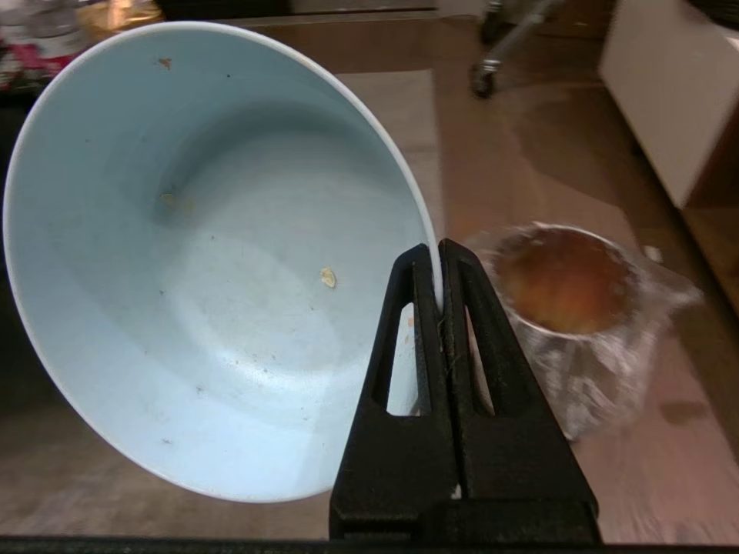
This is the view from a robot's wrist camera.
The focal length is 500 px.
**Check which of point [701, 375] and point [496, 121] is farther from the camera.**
Between point [701, 375] and point [496, 121], the more distant from the lens is point [496, 121].

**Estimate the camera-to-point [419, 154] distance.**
In this image, the depth of point [419, 154] is roughly 137.5 centimeters.

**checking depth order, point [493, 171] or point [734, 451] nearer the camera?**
Measured from the camera, the closer of point [493, 171] and point [734, 451] is point [734, 451].

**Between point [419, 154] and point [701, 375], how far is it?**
Straight-line distance, point [701, 375] to point [419, 154]: 86.3 centimeters.

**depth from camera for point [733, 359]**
The camera sees point [733, 359] at a depth of 91.8 centimeters.

